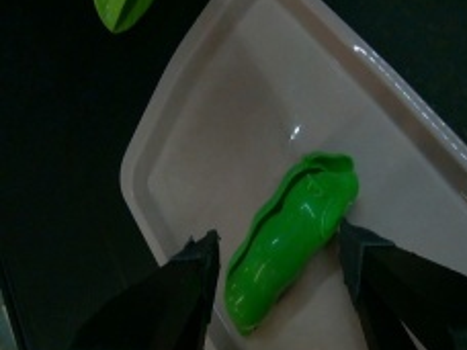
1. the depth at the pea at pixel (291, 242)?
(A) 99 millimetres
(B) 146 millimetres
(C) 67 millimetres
(B) 146 millimetres
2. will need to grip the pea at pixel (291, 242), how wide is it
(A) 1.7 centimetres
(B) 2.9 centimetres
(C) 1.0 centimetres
(B) 2.9 centimetres
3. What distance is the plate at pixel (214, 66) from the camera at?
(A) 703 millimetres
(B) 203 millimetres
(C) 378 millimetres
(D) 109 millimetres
(B) 203 millimetres
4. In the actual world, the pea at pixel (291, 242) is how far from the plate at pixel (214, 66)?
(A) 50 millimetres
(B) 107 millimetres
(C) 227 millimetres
(B) 107 millimetres
